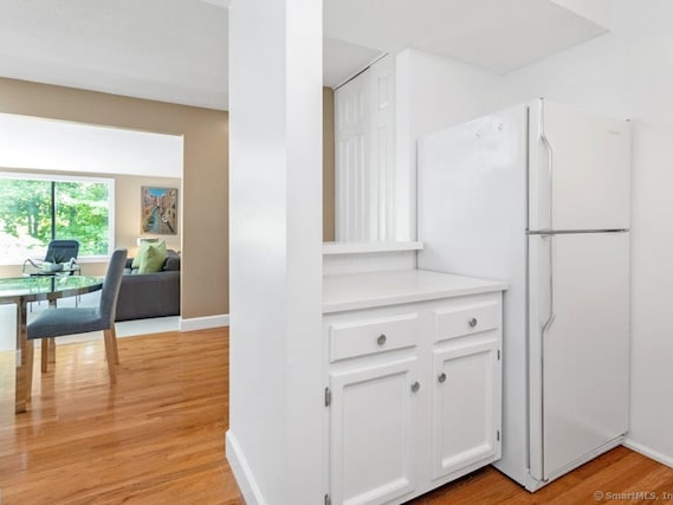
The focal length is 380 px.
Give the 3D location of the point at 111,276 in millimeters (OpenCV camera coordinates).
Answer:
(-1634, 172, 2802)

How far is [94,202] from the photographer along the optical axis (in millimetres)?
8057

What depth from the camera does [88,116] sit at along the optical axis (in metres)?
3.59

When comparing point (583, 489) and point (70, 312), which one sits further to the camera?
point (70, 312)

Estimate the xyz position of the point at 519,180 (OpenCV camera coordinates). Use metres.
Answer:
(0.78, -0.31, 1.61)

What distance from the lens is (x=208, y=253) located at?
424 cm

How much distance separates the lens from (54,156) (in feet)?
21.6

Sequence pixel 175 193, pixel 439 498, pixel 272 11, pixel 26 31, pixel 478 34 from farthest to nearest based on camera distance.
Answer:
pixel 175 193 > pixel 26 31 > pixel 478 34 > pixel 439 498 > pixel 272 11

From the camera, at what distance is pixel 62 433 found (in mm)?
2108

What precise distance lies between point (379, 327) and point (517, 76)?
207 cm

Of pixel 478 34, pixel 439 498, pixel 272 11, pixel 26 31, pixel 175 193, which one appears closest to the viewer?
pixel 272 11

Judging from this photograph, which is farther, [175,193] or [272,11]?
[175,193]

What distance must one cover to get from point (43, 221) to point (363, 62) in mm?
7859

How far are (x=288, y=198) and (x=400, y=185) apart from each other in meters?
1.26

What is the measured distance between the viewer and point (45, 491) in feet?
5.40

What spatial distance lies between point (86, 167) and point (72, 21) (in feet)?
19.9

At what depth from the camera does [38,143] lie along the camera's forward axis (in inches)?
223

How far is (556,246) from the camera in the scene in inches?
64.3

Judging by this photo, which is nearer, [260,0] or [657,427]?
[260,0]

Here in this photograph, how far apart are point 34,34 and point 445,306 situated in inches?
125

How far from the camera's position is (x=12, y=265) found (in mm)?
7450

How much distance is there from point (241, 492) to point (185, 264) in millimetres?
2908

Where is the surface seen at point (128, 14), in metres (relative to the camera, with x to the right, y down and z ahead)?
(-1.27, -1.45, 2.35)
